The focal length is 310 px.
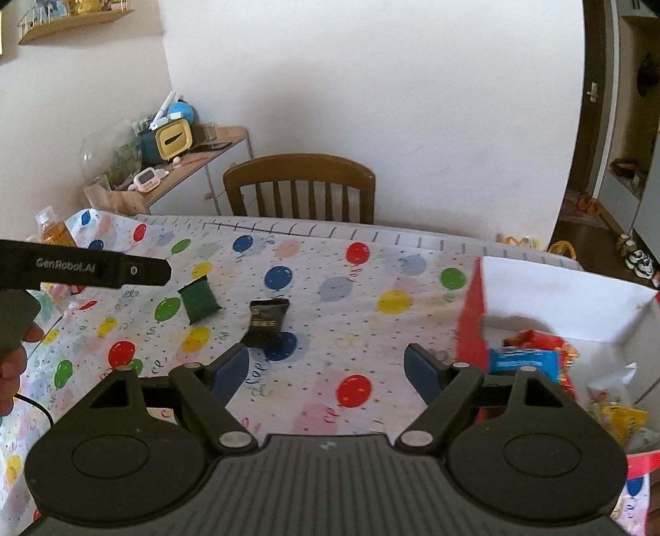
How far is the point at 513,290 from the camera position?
306 millimetres

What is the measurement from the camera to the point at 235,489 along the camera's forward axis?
0.04 m

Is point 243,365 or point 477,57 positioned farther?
point 477,57

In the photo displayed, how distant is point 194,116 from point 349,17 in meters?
0.76

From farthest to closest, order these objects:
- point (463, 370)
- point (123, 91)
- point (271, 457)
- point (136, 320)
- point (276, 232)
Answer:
point (123, 91), point (276, 232), point (136, 320), point (463, 370), point (271, 457)

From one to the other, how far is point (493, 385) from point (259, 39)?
1.23 metres

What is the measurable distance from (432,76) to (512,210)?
0.59 metres

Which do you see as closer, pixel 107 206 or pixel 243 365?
pixel 243 365

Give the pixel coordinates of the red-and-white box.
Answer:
(472, 313)

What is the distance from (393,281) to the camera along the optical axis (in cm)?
43.6

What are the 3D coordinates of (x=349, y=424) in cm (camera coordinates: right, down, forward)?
(2.3, 14.9, 28.1)

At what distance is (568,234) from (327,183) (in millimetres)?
1973

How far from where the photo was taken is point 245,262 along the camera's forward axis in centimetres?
50.4

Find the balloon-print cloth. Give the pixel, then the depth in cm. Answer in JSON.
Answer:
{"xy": [371, 289], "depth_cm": 42.9}

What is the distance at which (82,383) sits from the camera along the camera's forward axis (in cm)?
32.0

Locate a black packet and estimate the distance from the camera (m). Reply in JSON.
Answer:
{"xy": [267, 320], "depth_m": 0.366}

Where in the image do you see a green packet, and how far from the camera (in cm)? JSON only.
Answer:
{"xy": [199, 302], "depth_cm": 42.3}

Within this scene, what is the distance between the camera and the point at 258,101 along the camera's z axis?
1.04 metres

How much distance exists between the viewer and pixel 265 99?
102.8cm

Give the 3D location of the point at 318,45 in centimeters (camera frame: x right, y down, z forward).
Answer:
(-3.0, -79.0, 84.8)

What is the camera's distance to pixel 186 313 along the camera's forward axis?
1.387 feet
